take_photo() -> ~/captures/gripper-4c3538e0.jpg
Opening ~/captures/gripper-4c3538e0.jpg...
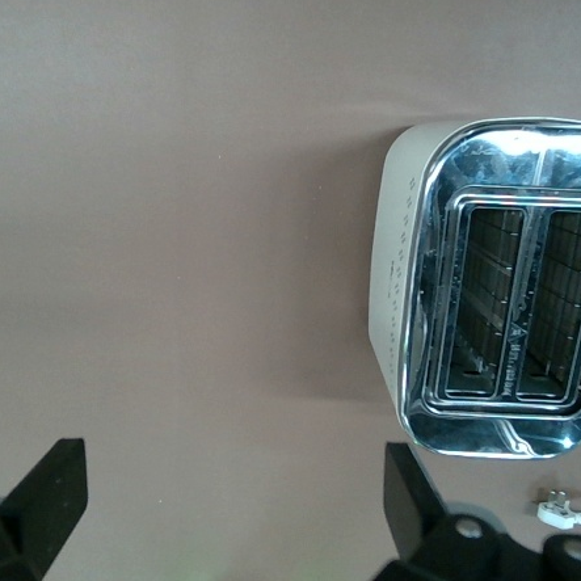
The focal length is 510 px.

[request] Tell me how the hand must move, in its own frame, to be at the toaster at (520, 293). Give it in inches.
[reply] Right by 7.2 inches; up by 0.8 inches; forward by 7.4 inches.
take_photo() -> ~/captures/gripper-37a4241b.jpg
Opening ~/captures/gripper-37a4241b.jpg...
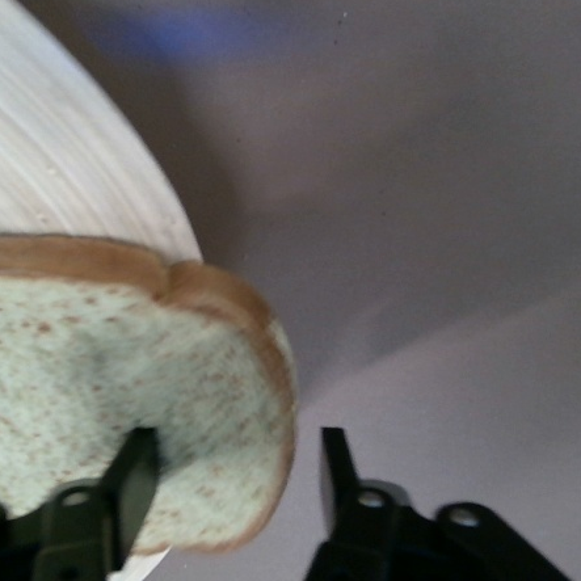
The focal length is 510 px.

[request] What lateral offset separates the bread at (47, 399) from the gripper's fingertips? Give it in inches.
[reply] Left by 2.1 inches.
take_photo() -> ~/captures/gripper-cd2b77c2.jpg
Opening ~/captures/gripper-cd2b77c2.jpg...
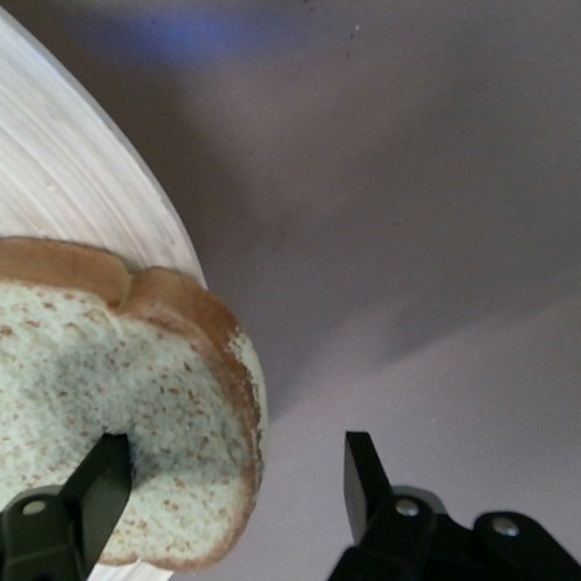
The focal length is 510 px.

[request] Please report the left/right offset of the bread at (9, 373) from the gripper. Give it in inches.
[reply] Left by 2.3 inches.
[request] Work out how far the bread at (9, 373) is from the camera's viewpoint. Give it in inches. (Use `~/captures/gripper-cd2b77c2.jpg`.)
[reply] Roughly 5.2 inches.
